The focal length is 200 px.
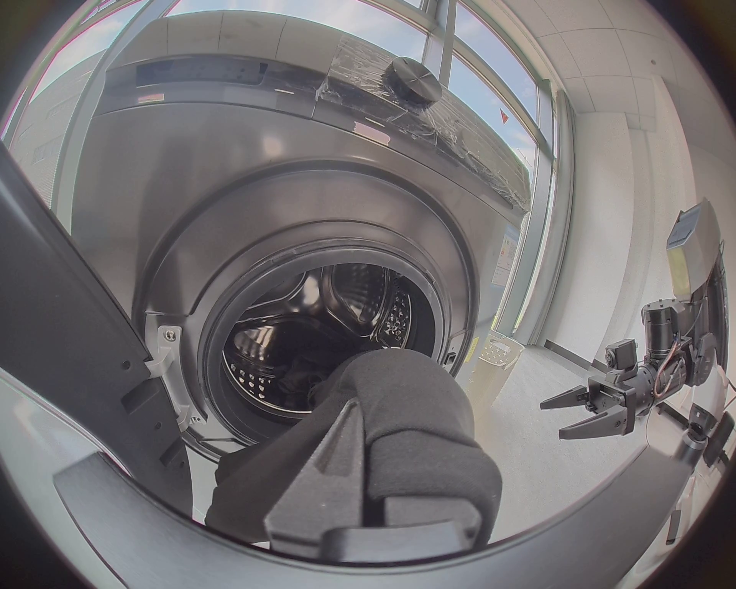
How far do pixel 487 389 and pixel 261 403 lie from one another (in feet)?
2.230

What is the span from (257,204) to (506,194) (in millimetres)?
326

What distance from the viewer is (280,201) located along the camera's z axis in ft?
0.474

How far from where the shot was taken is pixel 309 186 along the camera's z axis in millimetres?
150

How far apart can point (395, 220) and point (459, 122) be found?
15.4cm

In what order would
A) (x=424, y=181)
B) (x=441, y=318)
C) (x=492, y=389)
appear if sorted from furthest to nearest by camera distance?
1. (x=492, y=389)
2. (x=441, y=318)
3. (x=424, y=181)

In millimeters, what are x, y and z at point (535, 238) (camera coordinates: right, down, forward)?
(1539, -505, 1445)

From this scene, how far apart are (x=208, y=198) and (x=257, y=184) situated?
0.040 meters

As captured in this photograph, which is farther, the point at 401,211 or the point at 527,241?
the point at 527,241

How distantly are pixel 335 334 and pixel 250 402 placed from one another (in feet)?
1.007

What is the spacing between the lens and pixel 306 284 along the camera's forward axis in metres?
0.465

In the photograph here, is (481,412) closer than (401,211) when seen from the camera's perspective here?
No

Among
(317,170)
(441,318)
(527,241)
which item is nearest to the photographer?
(317,170)

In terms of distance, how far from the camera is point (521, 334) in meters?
1.631

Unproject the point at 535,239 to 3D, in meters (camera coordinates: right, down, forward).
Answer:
(1.536, -0.498, 1.448)

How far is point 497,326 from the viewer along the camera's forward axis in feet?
5.656

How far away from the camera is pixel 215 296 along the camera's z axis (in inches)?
5.69

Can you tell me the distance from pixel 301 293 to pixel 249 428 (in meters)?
0.317

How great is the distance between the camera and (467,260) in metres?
0.258

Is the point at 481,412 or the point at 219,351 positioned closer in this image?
the point at 219,351

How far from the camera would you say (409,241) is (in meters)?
0.213

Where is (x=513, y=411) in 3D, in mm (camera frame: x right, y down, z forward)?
(764, 617, 798)

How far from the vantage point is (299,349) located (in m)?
0.483
